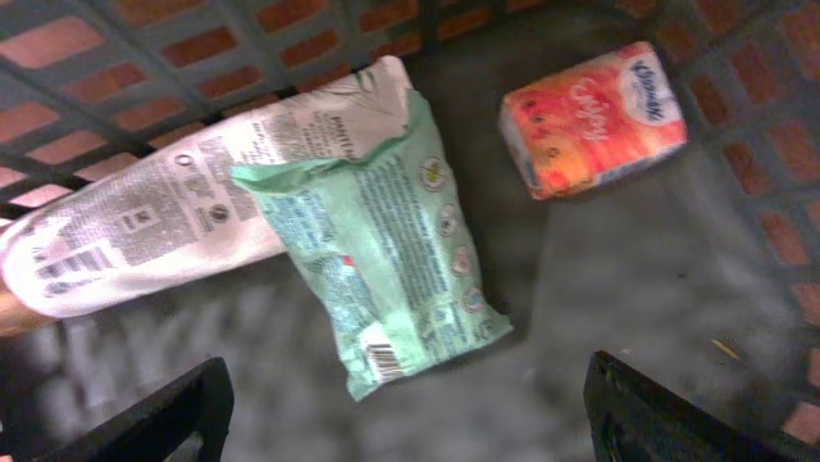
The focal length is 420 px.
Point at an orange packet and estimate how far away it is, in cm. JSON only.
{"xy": [591, 122], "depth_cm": 18.7}
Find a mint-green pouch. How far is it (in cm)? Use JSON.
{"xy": [363, 216], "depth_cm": 14.5}
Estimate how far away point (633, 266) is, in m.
0.206
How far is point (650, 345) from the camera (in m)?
0.202
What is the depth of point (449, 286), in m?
0.161
